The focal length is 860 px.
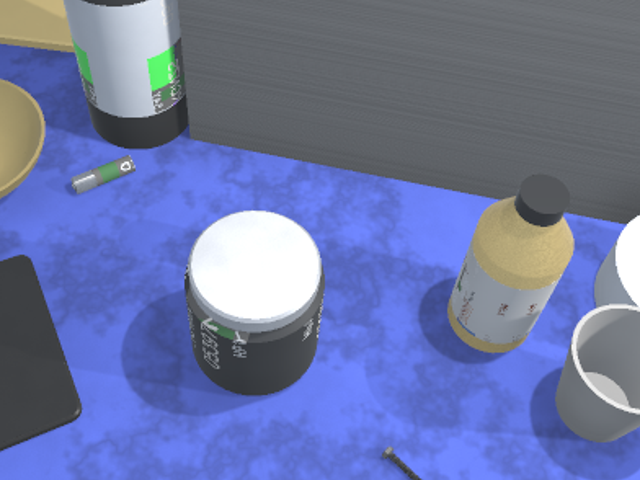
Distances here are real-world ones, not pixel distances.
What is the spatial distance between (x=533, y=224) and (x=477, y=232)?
0.044 metres

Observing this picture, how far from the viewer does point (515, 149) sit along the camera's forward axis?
65.3 centimetres

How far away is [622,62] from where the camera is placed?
565 mm

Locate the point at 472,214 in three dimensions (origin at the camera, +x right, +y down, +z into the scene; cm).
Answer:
(12.2, -2.0, 69.6)

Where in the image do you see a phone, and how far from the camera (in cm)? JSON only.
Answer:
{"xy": [8, 353], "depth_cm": 59.5}

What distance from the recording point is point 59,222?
2.187ft

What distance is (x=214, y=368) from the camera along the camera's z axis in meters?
0.573

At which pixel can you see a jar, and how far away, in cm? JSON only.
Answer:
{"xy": [255, 301], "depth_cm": 51.9}

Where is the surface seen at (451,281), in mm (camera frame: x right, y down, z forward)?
(100, 31, 660)

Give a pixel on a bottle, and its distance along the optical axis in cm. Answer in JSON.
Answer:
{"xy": [511, 266], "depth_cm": 54.1}

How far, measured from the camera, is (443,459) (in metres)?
0.583

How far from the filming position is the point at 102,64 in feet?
2.074

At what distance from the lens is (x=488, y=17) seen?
21.87 inches

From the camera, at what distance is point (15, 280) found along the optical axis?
0.627m
